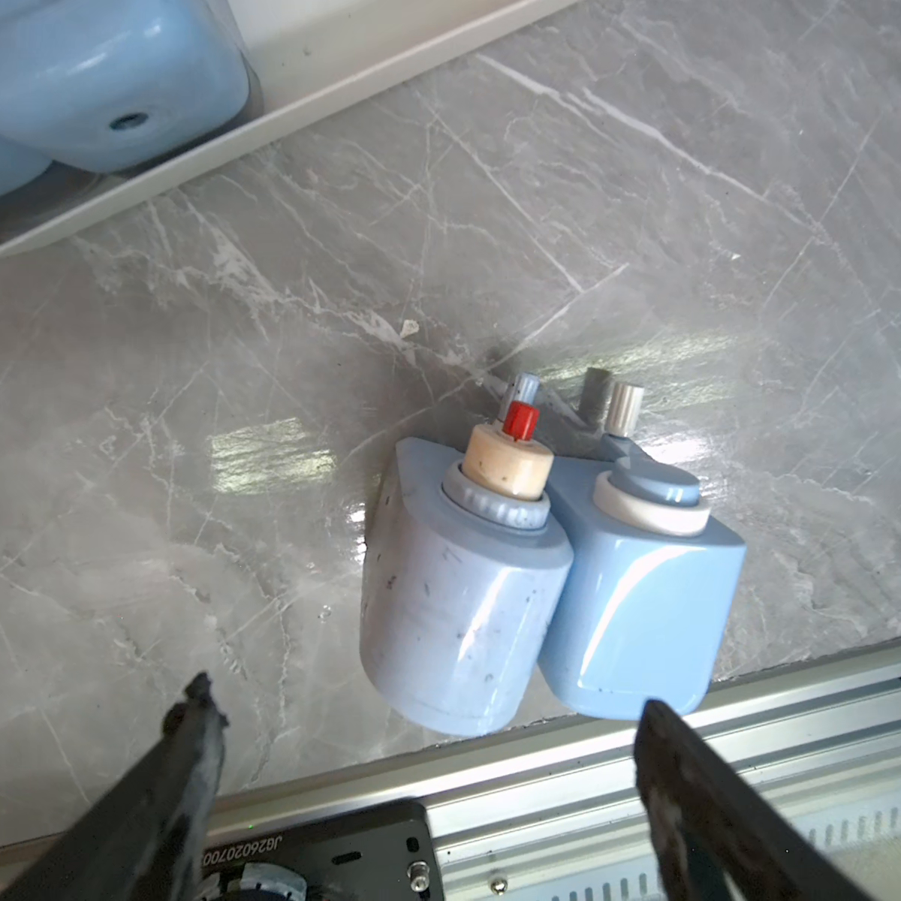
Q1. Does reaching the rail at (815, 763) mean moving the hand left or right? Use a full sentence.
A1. Relative to the end effector, the rail at (815, 763) falls on the right.

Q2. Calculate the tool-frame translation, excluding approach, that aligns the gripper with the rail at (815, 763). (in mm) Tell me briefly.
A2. Move 221 mm to the right and 199 mm down.

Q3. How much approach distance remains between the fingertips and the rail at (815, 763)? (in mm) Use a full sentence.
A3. In the gripper's forward direction, the gap from the tips to the rail at (815, 763) measures 120 mm.

